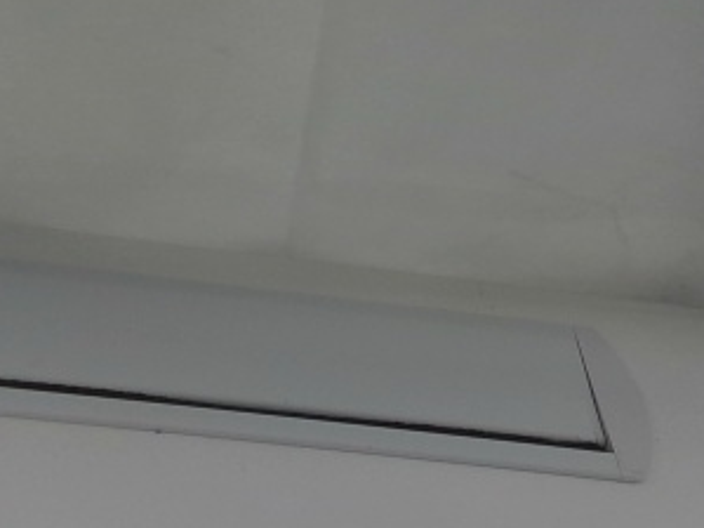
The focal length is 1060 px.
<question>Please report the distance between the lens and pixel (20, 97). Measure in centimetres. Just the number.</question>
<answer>52.7</answer>
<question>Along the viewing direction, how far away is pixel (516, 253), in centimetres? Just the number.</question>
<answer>55.5</answer>
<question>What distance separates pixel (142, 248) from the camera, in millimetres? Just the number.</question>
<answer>559</answer>
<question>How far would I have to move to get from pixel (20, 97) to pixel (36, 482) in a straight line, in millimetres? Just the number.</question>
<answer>219</answer>
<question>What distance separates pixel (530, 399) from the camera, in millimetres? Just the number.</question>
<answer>473</answer>
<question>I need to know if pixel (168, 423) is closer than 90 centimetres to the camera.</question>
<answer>Yes.</answer>
